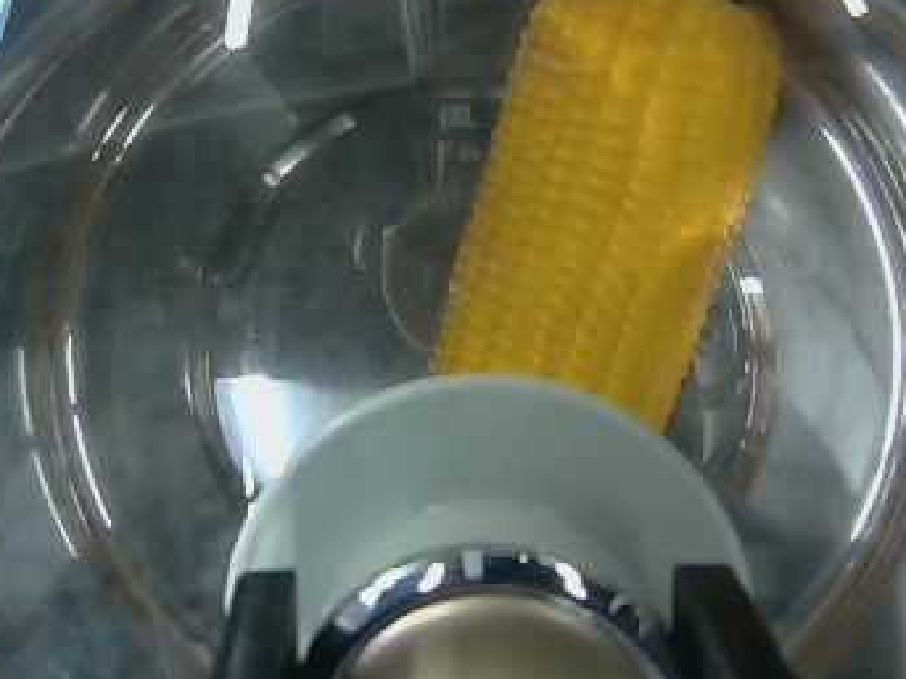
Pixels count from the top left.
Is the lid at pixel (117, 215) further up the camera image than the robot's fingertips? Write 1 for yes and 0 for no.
1.
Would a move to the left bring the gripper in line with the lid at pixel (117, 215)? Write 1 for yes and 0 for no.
1
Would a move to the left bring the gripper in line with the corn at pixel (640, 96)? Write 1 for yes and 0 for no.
0
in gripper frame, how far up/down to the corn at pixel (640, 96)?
The up/down offset of the corn at pixel (640, 96) from the tool axis, in the gripper's frame, is 6.8 cm up.
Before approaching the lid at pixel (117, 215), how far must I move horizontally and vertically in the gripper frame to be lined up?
To line the gripper up with the lid at pixel (117, 215) in its own frame, it should move 6.8 cm left and 4.3 cm up.
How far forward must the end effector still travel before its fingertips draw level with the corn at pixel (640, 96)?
The along-axis distance from the fingertips to the corn at pixel (640, 96) works out to 6.6 cm.
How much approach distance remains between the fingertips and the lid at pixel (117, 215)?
The lid at pixel (117, 215) lies ahead of the gripper tips, along the gripper axis, by 9.4 cm.
